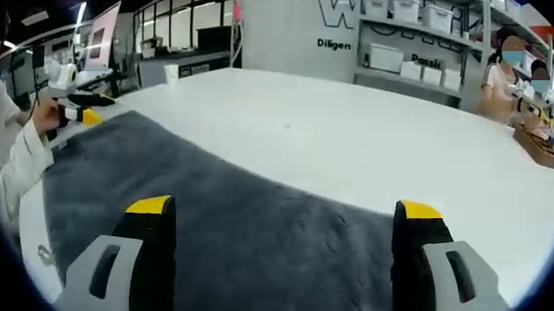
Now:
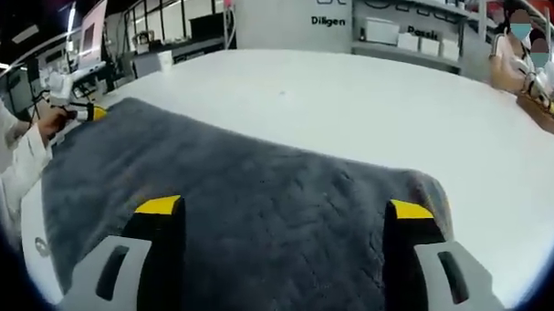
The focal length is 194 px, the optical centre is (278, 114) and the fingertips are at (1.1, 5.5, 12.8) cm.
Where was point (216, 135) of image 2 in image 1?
[224, 168]
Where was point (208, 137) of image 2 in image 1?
[216, 169]
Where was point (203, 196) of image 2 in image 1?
[215, 229]
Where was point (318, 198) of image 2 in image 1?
[317, 238]
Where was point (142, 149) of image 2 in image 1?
[153, 174]
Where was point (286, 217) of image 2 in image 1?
[288, 254]
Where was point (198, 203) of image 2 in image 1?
[209, 235]
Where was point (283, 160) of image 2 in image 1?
[289, 201]
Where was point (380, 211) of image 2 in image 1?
[368, 251]
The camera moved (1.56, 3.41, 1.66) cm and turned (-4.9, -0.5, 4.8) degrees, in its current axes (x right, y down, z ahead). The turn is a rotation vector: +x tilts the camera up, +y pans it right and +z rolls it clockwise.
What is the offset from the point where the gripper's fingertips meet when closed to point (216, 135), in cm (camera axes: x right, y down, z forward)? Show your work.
Same point in image 1: (224, 168)
Lens distortion: too large to triangulate
Depth ~ 26.3 cm
Right of the camera ~ -8.8 cm
Down from the camera ~ 3.0 cm
Offset = (right, down, depth) - fingertips = (-8.8, 3.0, 26.3) - (1.1, 5.5, 12.8) = (-9.9, -2.5, 13.5) cm
If I closed now, would that point be between the fingertips? no
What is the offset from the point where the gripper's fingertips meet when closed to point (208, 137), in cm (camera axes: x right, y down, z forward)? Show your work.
Same point in image 1: (216, 169)
Lens distortion: too large to triangulate
Depth ~ 25.9 cm
Right of the camera ~ -9.9 cm
Down from the camera ~ 3.2 cm
Offset = (right, down, depth) - fingertips = (-9.9, 3.2, 25.9) - (1.1, 5.5, 12.8) = (-11.0, -2.3, 13.1) cm
If I closed now, would that point be between the fingertips? no
